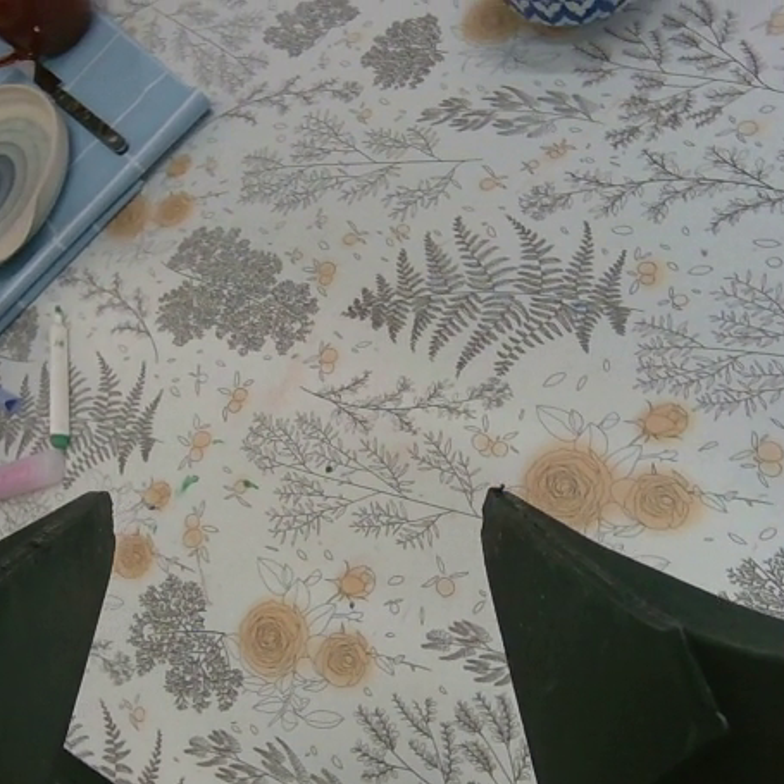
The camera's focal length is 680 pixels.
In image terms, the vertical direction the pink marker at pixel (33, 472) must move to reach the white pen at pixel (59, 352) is up.
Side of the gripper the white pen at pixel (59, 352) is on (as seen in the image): left
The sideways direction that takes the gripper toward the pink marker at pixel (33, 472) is left.
